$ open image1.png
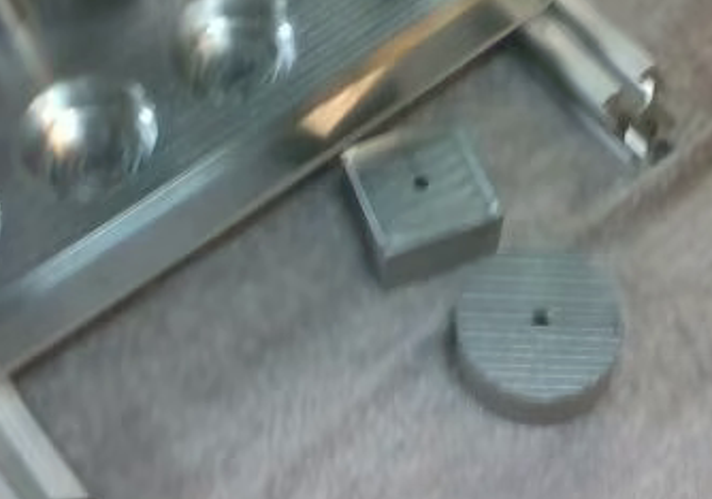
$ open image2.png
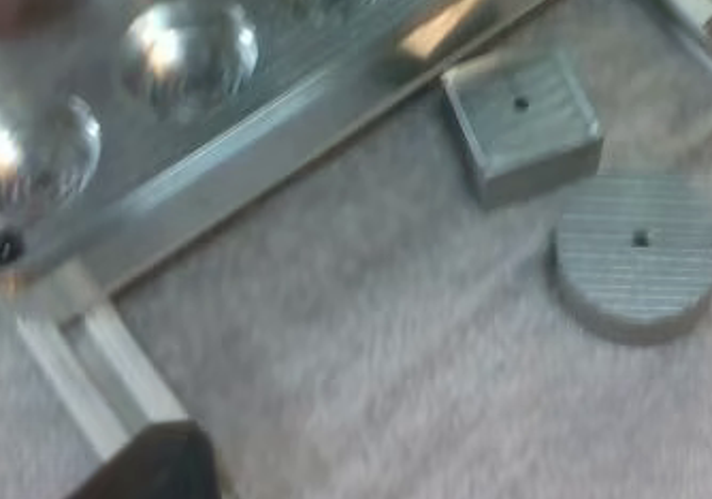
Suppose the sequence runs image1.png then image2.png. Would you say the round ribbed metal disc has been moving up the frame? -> yes
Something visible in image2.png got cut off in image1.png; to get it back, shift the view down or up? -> down
